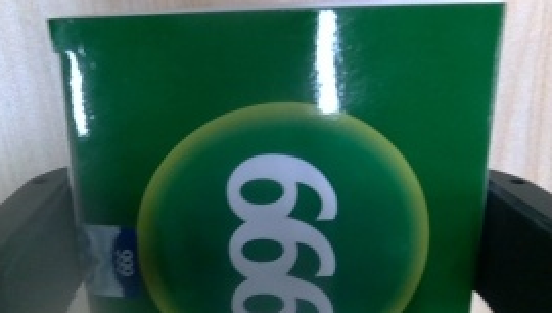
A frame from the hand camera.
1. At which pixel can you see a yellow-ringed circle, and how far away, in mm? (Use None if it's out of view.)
(281, 119), 75 mm
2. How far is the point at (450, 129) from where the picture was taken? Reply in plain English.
The distance from the camera to the point at (450, 129) comes out to 78 mm.
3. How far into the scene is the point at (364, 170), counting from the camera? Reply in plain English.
From the lens, the point at (364, 170) is about 78 mm away.
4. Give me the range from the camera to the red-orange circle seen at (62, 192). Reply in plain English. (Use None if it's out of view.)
None
